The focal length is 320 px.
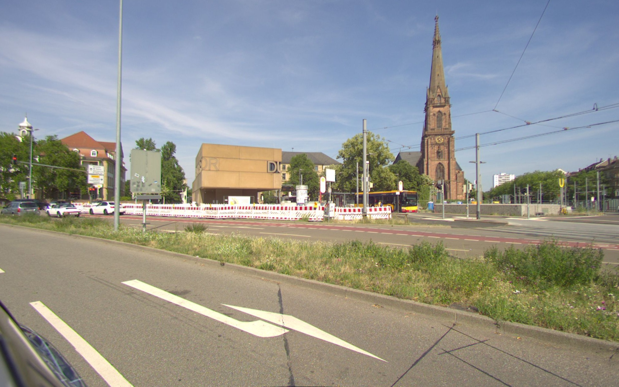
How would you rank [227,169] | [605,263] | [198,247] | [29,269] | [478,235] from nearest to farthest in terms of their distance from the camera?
[605,263]
[29,269]
[198,247]
[478,235]
[227,169]

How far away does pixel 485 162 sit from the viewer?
2767 centimetres

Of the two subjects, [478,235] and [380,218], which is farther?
[380,218]

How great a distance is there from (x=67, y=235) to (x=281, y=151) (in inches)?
1065

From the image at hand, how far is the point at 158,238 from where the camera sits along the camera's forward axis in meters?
10.8

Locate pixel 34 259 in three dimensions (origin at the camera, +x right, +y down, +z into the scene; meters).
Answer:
(-6.79, 1.65, 8.10)

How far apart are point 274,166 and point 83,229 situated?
25103mm

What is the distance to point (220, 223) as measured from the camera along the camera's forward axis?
2240cm

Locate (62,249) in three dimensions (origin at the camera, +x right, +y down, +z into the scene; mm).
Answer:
(-7421, 1696, 9841)

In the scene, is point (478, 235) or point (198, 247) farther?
point (478, 235)

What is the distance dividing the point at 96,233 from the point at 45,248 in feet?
11.0

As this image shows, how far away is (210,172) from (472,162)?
2576cm

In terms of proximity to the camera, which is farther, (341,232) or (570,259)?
(341,232)

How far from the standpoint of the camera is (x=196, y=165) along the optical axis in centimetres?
4246

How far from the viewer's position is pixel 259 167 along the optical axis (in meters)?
37.3

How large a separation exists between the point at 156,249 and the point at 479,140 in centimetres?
2706

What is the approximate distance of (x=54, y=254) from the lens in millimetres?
8876

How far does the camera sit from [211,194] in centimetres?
3880

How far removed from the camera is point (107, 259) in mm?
8004

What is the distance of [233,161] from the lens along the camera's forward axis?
1428 inches

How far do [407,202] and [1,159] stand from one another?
317ft

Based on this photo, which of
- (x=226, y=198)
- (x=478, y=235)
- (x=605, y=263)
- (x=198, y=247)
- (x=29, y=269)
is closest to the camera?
(x=605, y=263)

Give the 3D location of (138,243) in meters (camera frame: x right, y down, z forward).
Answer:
(-5.02, 1.52, 9.74)
